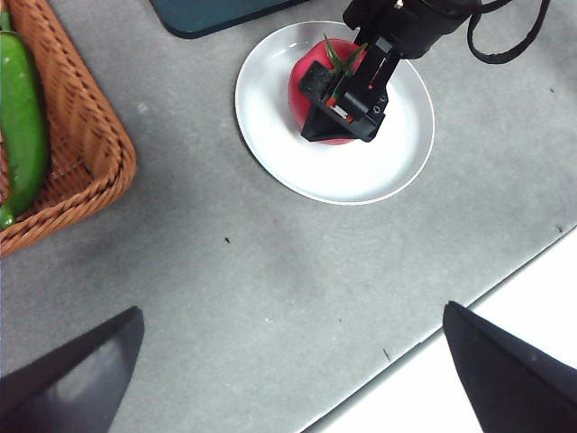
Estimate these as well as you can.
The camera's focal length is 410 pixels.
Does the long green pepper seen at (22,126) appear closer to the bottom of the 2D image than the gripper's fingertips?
No.
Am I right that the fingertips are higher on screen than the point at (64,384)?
Yes.
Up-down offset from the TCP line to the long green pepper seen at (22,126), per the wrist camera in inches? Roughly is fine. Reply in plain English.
Nudge it 1 inch up.
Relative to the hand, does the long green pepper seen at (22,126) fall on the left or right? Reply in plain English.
The answer is left.
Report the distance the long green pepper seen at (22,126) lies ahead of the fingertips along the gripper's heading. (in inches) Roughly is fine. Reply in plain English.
8 inches along the approach axis.
